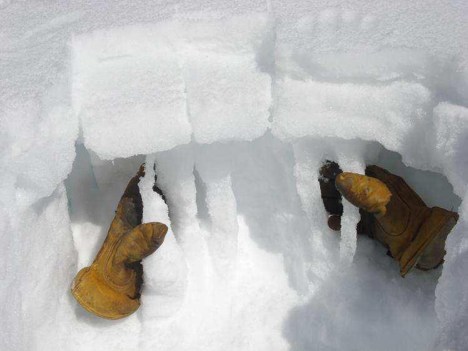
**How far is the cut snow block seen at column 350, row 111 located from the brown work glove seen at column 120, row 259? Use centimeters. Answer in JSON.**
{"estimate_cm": 46.1}

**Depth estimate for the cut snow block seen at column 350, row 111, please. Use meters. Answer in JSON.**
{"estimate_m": 1.102}

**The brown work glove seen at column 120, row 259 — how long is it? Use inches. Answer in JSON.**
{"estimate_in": 10.8}

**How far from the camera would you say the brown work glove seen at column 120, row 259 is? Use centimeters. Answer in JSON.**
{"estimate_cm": 117.4}

